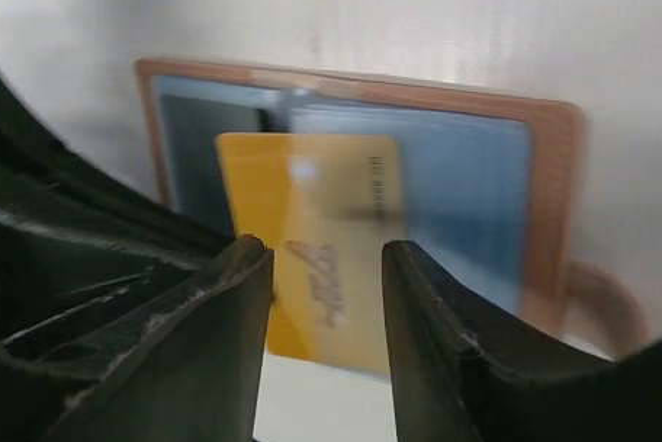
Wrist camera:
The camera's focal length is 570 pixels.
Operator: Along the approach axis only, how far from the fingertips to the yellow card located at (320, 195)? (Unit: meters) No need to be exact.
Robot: Close to 0.02 m.
